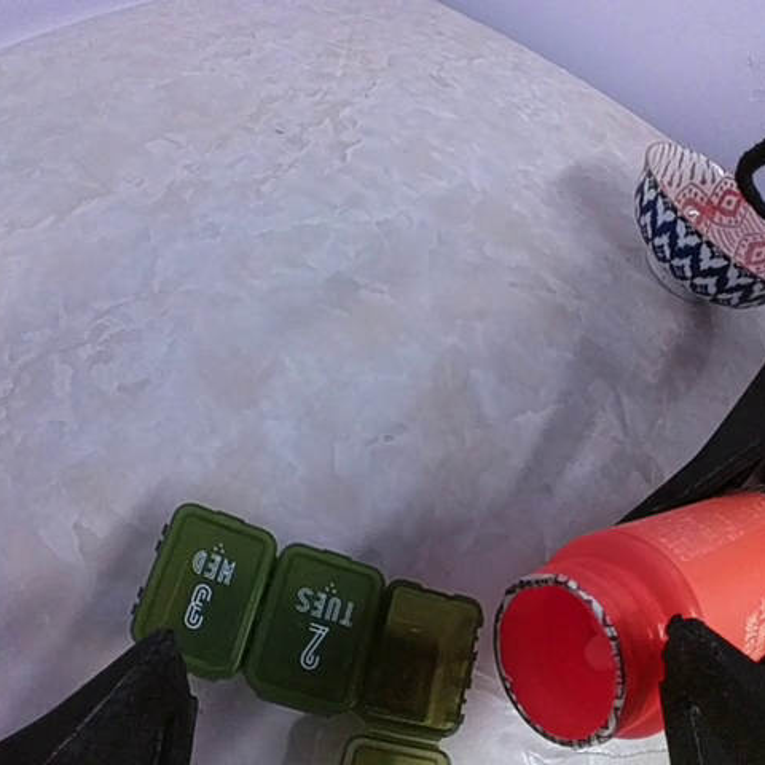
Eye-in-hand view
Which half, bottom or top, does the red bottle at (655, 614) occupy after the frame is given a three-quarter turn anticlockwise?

bottom

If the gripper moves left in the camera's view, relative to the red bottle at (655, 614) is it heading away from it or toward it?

away from it

